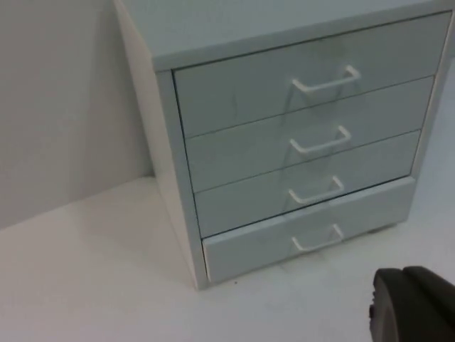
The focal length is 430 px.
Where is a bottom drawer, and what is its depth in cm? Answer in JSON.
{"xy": [249, 249], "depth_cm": 58.7}
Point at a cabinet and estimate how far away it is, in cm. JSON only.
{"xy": [214, 43], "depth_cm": 41.3}
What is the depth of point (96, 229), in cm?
71.9
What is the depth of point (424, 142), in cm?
59.3
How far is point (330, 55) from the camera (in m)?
0.459
